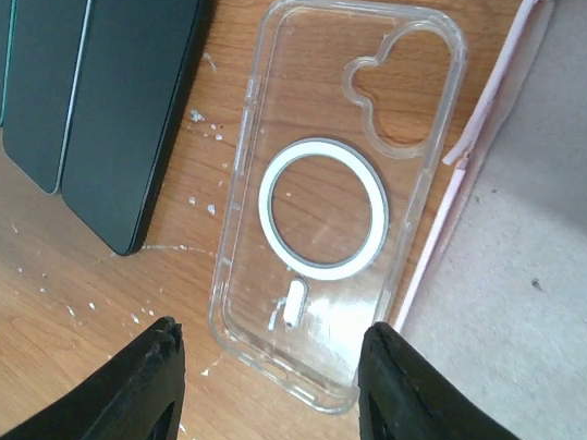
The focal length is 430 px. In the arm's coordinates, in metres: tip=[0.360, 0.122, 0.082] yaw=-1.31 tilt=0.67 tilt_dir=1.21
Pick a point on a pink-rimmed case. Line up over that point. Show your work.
Pink-rimmed case: at (512, 313)
Spot straight below the gripper: (384, 259)
Gap right in the image ≈ 0.042 m
Gap up in the image ≈ -0.009 m
Image right, in the arm's axes = (cos(yaw), sin(yaw)) = (cos(-1.31), sin(-1.31)) = (0.258, -0.966)
Image up, in the arm's axes = (-sin(yaw), cos(yaw)) = (0.966, 0.258)
Move = gap right · image right + gap up · image up = 0.042 · (0.258, -0.966) + (-0.009) · (0.966, 0.258) = (0.002, -0.043) m
Goal = tip + move = (0.360, 0.122) + (0.002, -0.043) = (0.362, 0.079) m
Distance to move = √(0.002² + (-0.043)²) = 0.043 m
Already lined up (within 0.02 m)? 0.043 ≥ 0.02, so no
